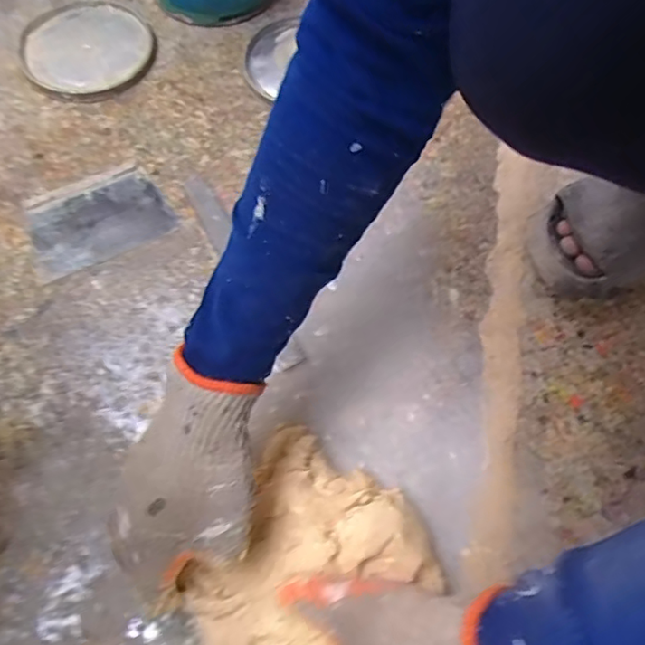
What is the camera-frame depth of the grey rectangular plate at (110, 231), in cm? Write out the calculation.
Edge pixels: (32, 246), (165, 199)
True size across the view ≈ 14.2 cm
Size in pixels = √((165 − 32)² + (246 − 199)²) = 141 px
Focal length ≈ 560 px
Depth = focal length × true size / size in pixels = 560 × 14.2 / 141 = 56.4 cm
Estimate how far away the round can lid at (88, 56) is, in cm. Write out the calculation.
Edge pixels: (19, 50), (157, 50)
True size across the view ≈ 16.1 cm
Size in pixels = 157 − 19 = 138 px
Depth = focal length × true size / size in pixels = 560 × 16.1 / 138 = 65.3 cm
